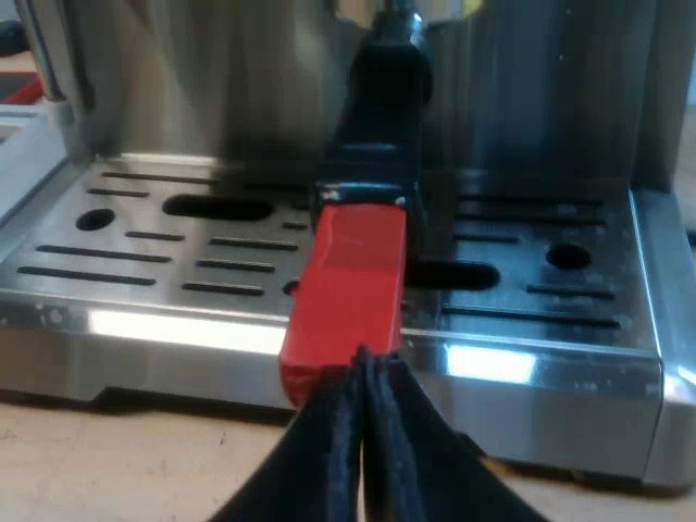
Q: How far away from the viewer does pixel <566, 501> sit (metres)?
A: around 0.257m
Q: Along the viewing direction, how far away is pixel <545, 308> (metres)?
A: around 0.248m
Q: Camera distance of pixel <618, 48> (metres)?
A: around 0.276m
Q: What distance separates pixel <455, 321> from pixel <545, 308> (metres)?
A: around 0.034m
